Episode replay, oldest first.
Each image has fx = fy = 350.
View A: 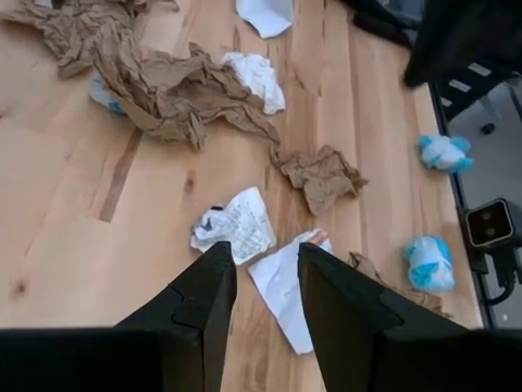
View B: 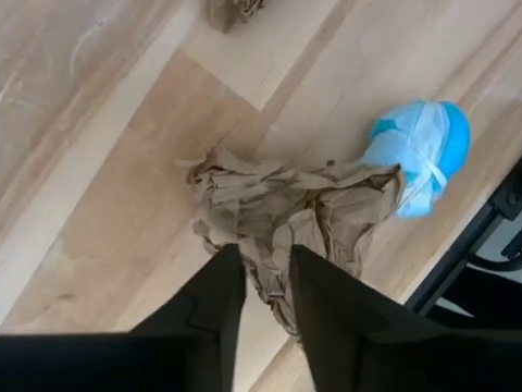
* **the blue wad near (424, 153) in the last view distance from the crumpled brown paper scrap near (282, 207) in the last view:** 6.5 centimetres.
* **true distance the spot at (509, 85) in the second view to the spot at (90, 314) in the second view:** 24.0 centimetres.
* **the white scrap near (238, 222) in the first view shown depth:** 28.3 centimetres.
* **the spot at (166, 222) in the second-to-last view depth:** 27.1 centimetres.
